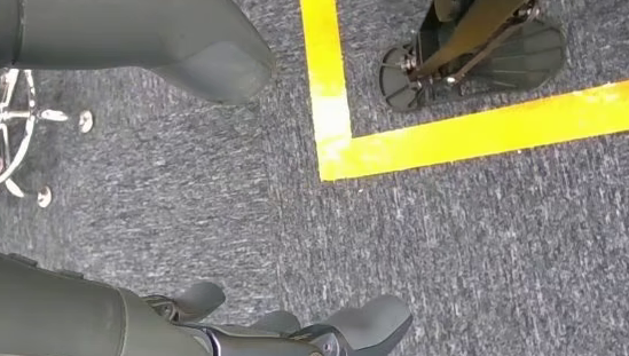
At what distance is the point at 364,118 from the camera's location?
770 millimetres

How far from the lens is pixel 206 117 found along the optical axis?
2.957 ft

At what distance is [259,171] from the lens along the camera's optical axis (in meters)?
0.844

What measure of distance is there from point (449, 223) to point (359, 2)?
370 millimetres

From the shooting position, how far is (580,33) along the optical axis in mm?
658

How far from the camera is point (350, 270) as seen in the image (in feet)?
2.496

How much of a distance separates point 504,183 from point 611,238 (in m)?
0.137

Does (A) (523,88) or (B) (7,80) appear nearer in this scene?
(A) (523,88)

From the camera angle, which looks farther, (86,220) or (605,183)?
(86,220)

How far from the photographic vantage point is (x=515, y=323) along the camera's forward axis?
0.657 metres

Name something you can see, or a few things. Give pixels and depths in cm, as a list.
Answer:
- grey carpet (534, 292): 65.1 cm

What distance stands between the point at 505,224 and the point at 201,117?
54.8 centimetres

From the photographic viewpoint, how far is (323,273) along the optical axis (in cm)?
77.9

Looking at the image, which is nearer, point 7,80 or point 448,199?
point 448,199

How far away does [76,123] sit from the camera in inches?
41.53

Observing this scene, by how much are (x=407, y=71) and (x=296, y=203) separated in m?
0.273

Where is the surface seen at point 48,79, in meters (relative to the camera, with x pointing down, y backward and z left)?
(-0.230, -1.106, 0.620)

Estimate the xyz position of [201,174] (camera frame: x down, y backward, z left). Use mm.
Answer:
(-6, -897, 210)
